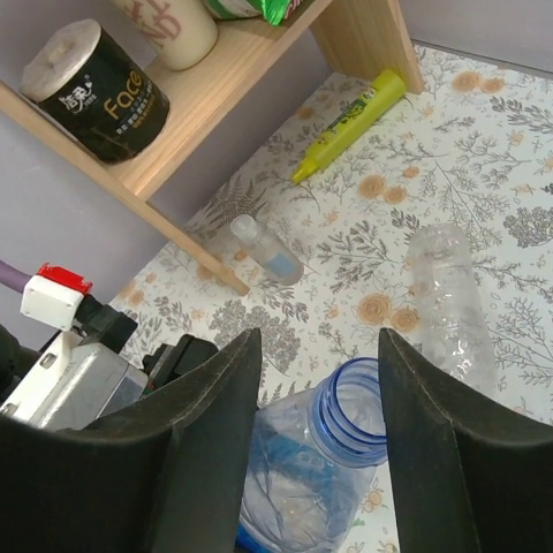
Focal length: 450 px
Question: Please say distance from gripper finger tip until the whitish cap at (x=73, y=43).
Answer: 0.435 m

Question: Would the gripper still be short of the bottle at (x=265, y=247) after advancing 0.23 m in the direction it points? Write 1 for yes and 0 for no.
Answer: 1

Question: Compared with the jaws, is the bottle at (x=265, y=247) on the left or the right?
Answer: left

